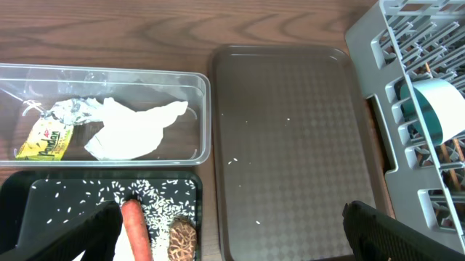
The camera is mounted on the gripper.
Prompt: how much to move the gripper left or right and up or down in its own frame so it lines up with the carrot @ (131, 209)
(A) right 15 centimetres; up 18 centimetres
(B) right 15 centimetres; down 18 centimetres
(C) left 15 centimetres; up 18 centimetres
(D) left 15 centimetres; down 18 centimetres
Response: (D) left 15 centimetres; down 18 centimetres

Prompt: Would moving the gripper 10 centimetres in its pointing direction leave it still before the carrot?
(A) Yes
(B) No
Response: (A) Yes

